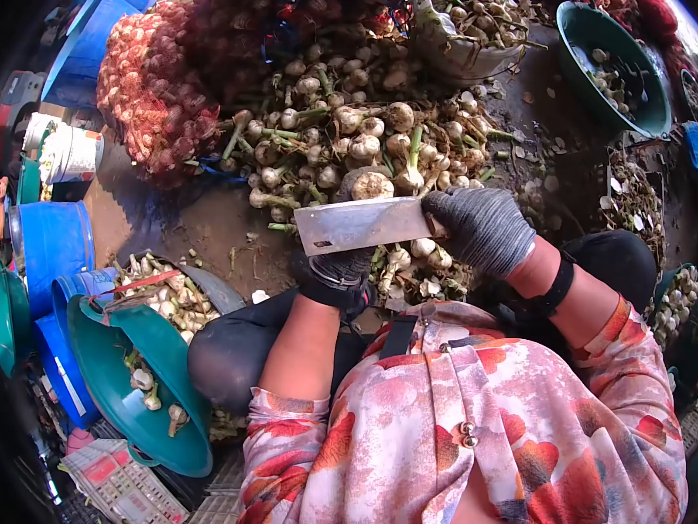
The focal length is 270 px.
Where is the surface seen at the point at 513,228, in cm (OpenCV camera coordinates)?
(16.9, -3.6, 24.0)

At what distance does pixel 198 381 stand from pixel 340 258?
27.6 cm

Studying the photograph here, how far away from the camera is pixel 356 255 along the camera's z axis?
27.9 centimetres

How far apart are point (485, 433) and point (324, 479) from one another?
0.13 meters

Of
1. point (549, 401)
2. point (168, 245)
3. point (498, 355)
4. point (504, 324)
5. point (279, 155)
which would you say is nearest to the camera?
point (549, 401)

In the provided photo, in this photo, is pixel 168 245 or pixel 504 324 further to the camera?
pixel 168 245

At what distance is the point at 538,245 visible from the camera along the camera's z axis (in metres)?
0.24

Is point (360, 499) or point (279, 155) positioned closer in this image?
point (360, 499)

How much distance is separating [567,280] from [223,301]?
0.68m

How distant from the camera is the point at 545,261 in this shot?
0.23 metres

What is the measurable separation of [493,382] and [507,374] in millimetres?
17

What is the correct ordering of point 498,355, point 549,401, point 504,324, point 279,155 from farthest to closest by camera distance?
1. point 279,155
2. point 504,324
3. point 498,355
4. point 549,401

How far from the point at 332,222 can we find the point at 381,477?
0.22 meters

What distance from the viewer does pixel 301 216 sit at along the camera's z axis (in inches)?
9.83

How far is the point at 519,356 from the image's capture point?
201 millimetres

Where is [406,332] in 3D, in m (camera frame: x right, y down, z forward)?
(0.071, 0.088, 0.322)

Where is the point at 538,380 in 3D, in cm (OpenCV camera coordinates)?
(16.1, 10.2, 17.1)

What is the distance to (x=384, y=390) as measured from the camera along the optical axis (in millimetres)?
217

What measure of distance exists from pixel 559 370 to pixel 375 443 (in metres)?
0.19

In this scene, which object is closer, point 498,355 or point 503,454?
point 503,454

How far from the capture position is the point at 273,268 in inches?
28.80

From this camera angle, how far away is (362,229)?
0.25 m

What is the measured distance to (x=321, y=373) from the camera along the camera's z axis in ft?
1.01
